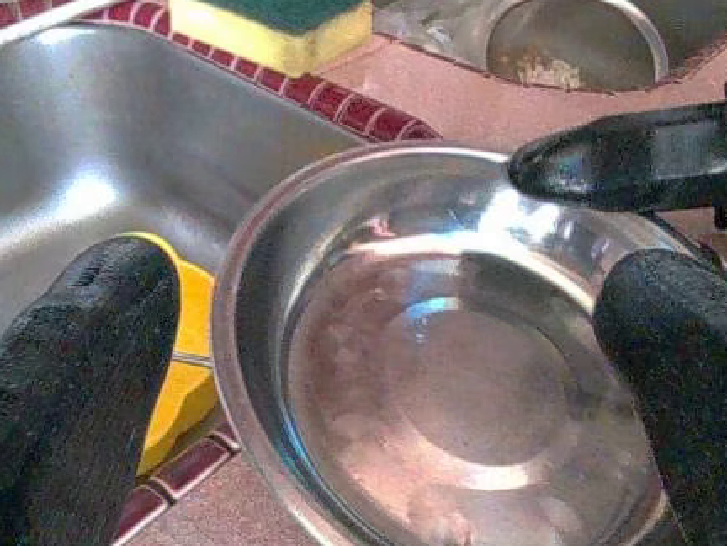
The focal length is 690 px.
How far does the camera sit from the spot at column 367, row 452? A rough figure will do. Reply in plain English.
Answer:
The spot at column 367, row 452 sits 0.18 m from the camera.
What's the distance from my viewpoint to the spot at column 133, row 307? A rough figure will do. Reply in plain English.
Answer:
Seen from the camera, the spot at column 133, row 307 lies at a depth of 0.09 m.
Depth to the spot at column 525, row 533, please. A rough figure will do. Reply in plain English.
Answer:
Along the camera's viewing axis, the spot at column 525, row 533 is 0.17 m out.
What's the distance to the spot at column 160, row 486 from the camera position? A rough figure will do. Reply in plain English.
Answer:
From the viewpoint of this photo, the spot at column 160, row 486 is 0.18 m away.
Along the viewing direction, how far away is the spot at column 189, row 536? A rough figure will do. Reply in plain English.
Answer:
Looking through the camera, the spot at column 189, row 536 is about 0.16 m away.
farther from camera: the spot at column 465, row 484 or the spot at column 700, row 248? Reply in plain English.
Answer:
Of the pair the spot at column 465, row 484 and the spot at column 700, row 248, the one farther out is the spot at column 700, row 248.
